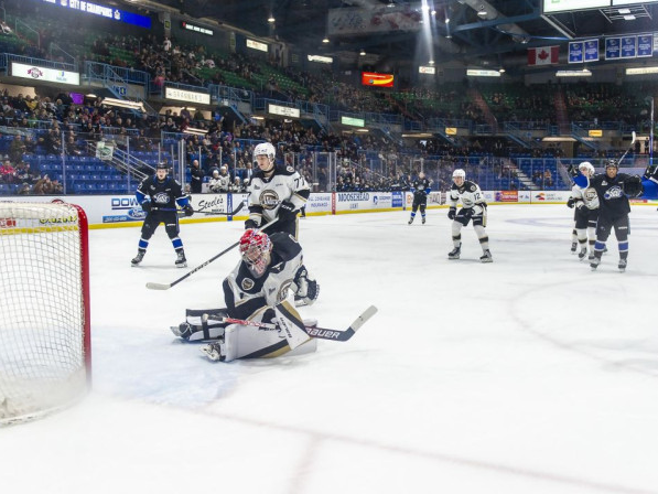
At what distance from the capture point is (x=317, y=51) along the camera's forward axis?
119 feet

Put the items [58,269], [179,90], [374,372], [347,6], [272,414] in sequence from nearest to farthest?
1. [272,414]
2. [374,372]
3. [58,269]
4. [179,90]
5. [347,6]

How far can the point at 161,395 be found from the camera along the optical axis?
3.51 metres

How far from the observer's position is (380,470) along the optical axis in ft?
8.39

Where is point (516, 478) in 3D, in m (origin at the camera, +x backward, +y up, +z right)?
(-2.45, -0.85, 0.69)

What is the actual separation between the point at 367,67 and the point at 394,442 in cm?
3828

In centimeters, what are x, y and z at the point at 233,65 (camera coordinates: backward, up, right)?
(-3009, 796, -419)

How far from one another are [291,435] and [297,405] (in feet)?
1.29

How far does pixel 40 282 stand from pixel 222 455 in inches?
133

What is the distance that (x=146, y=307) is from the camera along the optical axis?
238 inches

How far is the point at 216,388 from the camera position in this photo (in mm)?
3602

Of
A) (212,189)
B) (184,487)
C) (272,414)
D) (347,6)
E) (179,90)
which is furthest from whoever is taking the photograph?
(347,6)

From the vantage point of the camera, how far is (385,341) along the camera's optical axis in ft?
15.4

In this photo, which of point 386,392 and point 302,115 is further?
point 302,115

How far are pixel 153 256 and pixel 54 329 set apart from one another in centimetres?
550

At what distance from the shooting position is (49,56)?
2147 centimetres

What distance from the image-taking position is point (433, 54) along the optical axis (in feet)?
122

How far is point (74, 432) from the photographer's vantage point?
296 cm

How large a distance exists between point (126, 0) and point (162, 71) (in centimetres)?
388

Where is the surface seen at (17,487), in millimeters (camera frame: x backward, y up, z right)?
(-2440, -843, -1089)

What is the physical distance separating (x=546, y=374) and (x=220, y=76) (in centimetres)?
2654

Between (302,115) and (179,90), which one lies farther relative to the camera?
(302,115)

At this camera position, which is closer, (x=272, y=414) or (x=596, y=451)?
(x=596, y=451)
